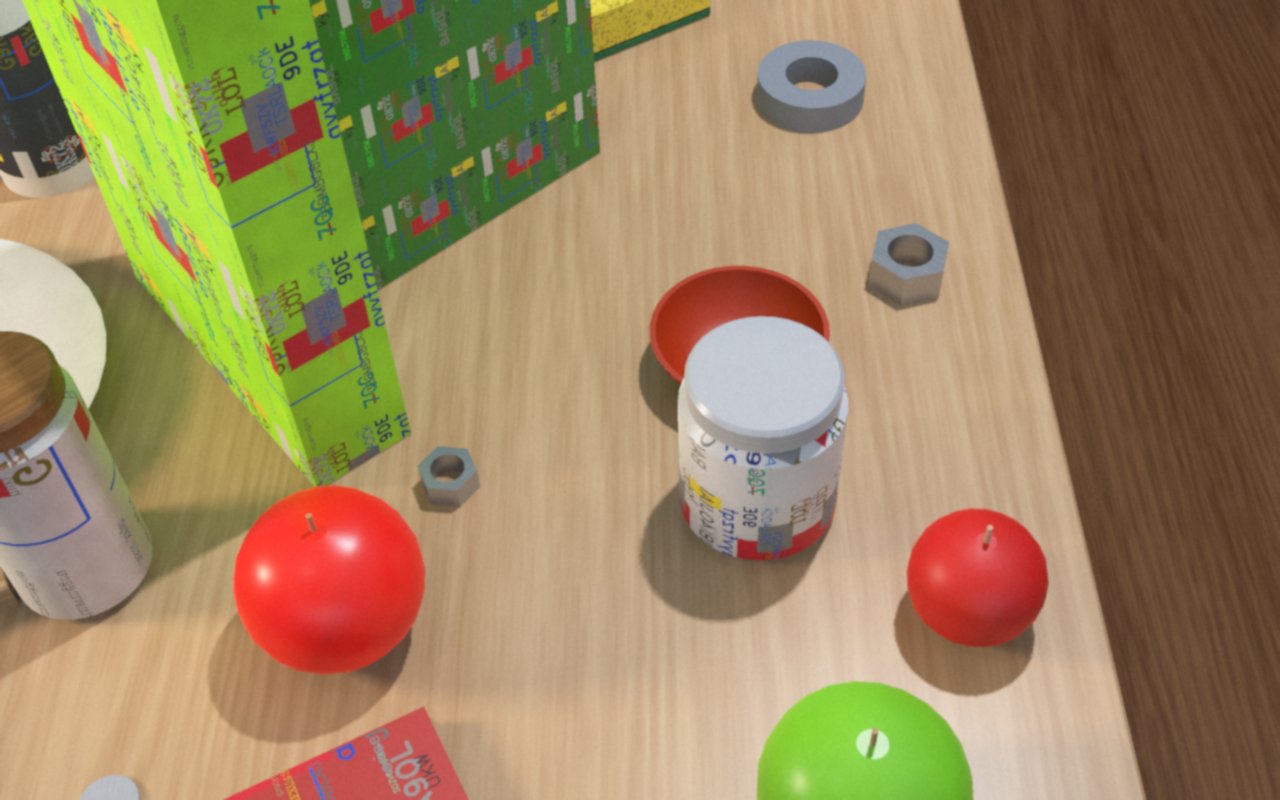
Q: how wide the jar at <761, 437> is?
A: 7.3 cm
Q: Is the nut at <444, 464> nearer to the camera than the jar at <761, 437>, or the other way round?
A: The jar
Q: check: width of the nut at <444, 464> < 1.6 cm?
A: No
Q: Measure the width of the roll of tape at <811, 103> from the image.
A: 6.4 cm
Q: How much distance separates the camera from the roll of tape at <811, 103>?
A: 88.0 cm
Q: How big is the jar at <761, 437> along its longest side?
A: 11.3 cm
